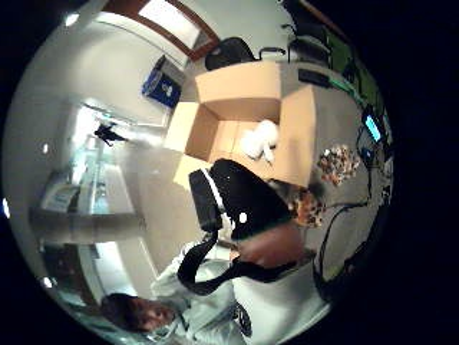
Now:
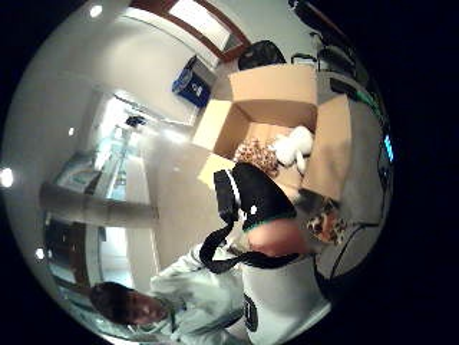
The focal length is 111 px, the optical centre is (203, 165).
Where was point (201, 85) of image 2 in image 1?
[171, 85]
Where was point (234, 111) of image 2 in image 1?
[202, 112]
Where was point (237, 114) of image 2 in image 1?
[205, 114]
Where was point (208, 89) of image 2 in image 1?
[178, 89]
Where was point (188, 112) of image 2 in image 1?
[160, 114]
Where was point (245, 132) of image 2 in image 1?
[215, 131]
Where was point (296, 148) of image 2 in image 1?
[262, 141]
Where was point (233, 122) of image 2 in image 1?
[201, 123]
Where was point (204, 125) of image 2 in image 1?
[174, 127]
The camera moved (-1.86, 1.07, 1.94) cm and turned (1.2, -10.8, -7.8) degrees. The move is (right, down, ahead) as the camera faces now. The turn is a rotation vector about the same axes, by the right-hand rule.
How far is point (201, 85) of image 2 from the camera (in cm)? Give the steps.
Match in image 1: (171, 85)
Lens distortion: too large to triangulate
Depth ≈ 199.8 cm
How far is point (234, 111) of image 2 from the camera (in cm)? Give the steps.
Match in image 1: (202, 112)
Lens distortion: small
Without the rotation = (202, 112) rotated by (-1.2, 10.8, 7.8) degrees = (230, 115)
Parallax in x = 230 - 234 = -4 px, too small to triangulate
Depth ≈ 40.5 cm
